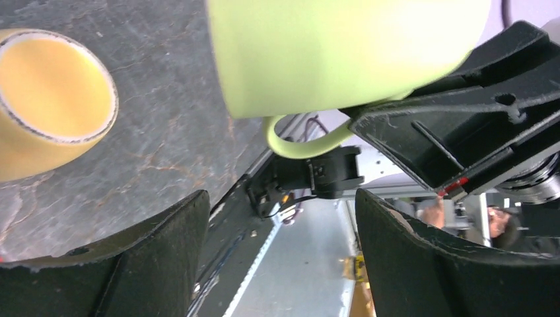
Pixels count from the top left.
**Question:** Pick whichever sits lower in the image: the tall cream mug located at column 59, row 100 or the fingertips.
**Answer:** In the image, the fingertips appear lower than the tall cream mug located at column 59, row 100.

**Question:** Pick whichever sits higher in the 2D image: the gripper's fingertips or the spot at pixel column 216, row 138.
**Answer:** In the 2D image, the spot at pixel column 216, row 138 appears higher than the gripper's fingertips.

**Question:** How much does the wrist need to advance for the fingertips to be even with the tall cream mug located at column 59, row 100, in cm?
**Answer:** Still 3.0 cm.

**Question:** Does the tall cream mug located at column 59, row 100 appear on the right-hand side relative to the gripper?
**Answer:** no

